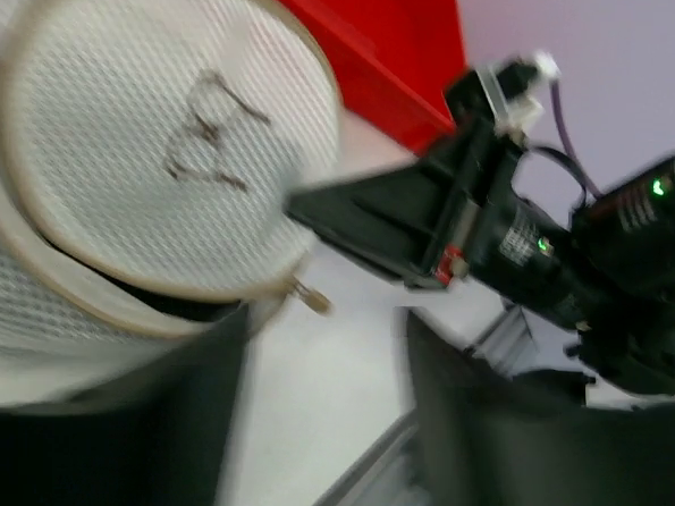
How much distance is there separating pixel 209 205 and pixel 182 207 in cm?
1.2

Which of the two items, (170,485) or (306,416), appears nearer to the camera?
(170,485)

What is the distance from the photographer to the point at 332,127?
0.803ft

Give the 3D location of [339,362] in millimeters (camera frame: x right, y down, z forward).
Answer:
(2, 102, 411)

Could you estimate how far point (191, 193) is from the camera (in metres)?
0.206

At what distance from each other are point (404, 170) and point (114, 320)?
159 mm

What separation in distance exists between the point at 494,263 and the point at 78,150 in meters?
0.214

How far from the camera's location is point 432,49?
2.248 feet

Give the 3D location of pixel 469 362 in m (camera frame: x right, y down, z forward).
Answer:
(0.028, 0.023, 0.093)

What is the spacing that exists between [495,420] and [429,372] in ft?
0.168

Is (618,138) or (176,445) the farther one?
(618,138)

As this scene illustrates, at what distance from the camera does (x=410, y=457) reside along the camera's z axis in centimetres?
44.6

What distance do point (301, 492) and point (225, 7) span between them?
33.6cm

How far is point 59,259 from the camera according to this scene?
7.10 inches

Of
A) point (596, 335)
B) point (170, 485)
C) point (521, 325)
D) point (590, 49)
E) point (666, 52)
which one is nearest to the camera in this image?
point (170, 485)

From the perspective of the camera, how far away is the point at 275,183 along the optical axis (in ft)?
0.741

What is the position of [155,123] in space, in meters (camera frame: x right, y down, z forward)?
(-0.081, -0.058, 0.199)

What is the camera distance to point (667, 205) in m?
0.207

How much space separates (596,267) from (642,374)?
0.081 meters

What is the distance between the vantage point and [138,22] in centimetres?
19.8

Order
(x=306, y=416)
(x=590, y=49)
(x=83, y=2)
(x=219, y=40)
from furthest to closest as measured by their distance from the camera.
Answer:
(x=590, y=49) > (x=306, y=416) > (x=219, y=40) > (x=83, y=2)

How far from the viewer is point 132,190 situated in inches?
7.69
